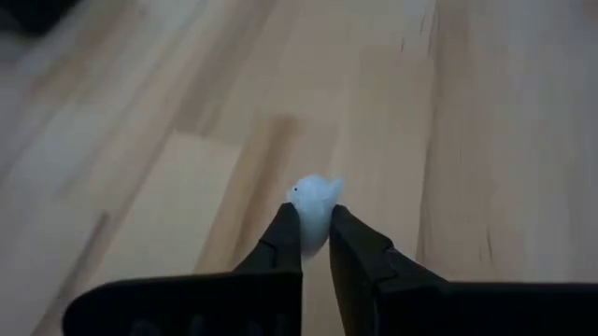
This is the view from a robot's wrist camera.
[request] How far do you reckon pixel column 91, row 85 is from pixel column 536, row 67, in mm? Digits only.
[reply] 272
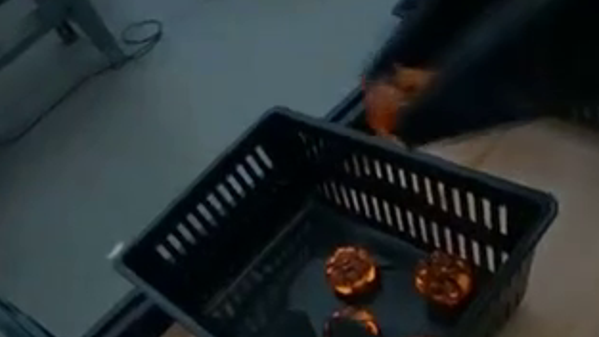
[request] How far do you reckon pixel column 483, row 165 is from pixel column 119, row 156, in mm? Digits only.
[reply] 1879
